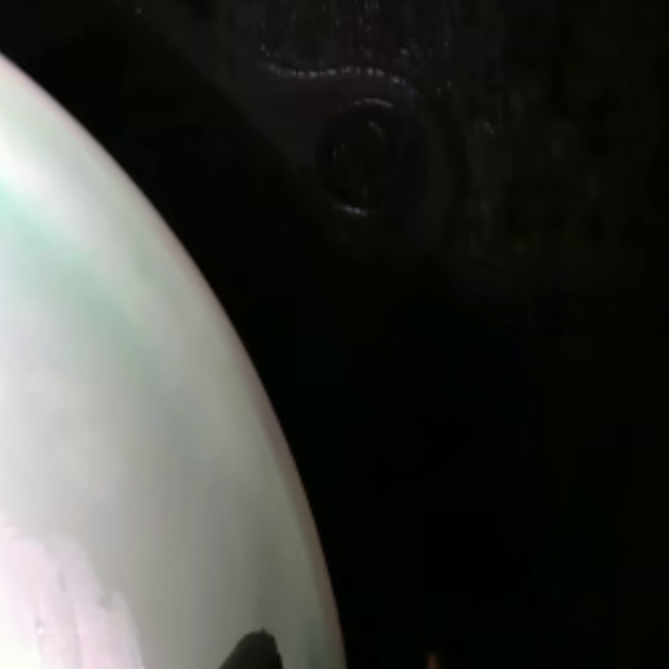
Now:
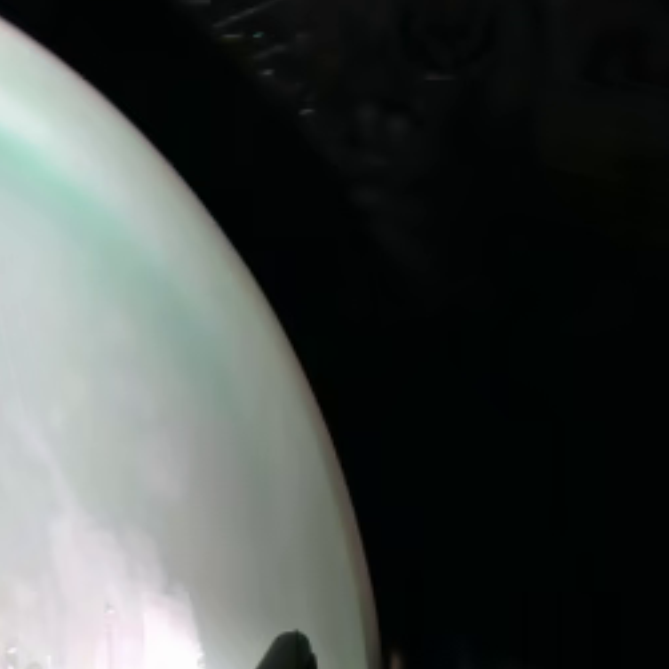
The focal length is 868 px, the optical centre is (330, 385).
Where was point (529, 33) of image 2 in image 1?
[448, 172]
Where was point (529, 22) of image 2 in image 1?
[449, 161]
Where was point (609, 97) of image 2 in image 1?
[526, 241]
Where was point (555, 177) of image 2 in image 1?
[471, 317]
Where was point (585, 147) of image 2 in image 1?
[501, 290]
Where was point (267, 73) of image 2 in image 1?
[182, 192]
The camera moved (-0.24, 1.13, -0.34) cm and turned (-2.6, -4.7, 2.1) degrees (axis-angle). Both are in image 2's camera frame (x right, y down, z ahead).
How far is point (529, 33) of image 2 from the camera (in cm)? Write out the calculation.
Same point in image 1: (448, 172)
Lens distortion: small
Without the rotation = (448, 172) rotated by (2.6, 4.7, -2.1) degrees = (515, 121)
Parallax in y = 121 - 33 = 88 px
Pixels from centre = 121 - 385 = -264 px
Depth = (focal length * move down - pixels from centre * move ahead) / parallax = (868 * 1.13 - (-264) * (-0.34)) / 88 = (980.84 - 89.76) / 88 = 891.08 / 88 = 10.1 cm
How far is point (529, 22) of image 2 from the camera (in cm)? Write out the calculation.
Same point in image 1: (449, 161)
Lens distortion: small
Without the rotation = (449, 161) rotated by (2.6, 4.7, -2.1) degrees = (515, 109)
Parallax in y = 109 - 22 = 87 px
Pixels from centre = 109 - 385 = -276 px
Depth = (focal length * move down - pixels from centre * move ahead) / parallax = (868 * 1.13 - (-276) * (-0.34)) / 87 = (980.84 - 93.84) / 87 = 887 / 87 = 10.2 cm
